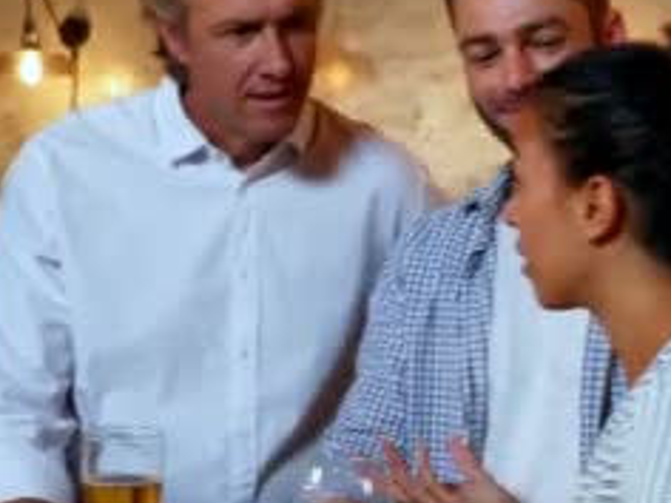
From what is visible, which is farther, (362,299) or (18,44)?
(18,44)

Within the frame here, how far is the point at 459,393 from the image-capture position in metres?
1.99

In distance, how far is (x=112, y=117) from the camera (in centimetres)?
239

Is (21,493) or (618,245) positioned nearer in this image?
(618,245)

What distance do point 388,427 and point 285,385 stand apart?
0.28 meters

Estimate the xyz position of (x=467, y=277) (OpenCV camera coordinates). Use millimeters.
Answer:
(145, 28, 2023)

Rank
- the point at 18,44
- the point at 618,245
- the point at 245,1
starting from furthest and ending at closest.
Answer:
the point at 18,44, the point at 245,1, the point at 618,245

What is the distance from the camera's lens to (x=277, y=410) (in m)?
2.26

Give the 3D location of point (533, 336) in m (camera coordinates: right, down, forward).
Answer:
(0.21, 0.09, 1.98)

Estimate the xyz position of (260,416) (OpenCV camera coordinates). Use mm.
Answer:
(-90, 199, 2261)

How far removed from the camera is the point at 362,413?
6.71ft

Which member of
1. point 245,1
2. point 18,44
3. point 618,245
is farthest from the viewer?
point 18,44

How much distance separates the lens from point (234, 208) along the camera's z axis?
2.30 meters

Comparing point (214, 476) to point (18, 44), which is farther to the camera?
point (18, 44)

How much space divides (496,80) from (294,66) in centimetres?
29

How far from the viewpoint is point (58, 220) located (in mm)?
2351

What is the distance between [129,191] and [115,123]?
101mm

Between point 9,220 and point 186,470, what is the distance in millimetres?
405

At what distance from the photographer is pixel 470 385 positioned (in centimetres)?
199

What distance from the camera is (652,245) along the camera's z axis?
1.54 meters

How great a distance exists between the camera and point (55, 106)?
672 cm

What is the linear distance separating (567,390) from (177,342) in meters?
0.57

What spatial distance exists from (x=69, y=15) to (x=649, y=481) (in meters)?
5.44
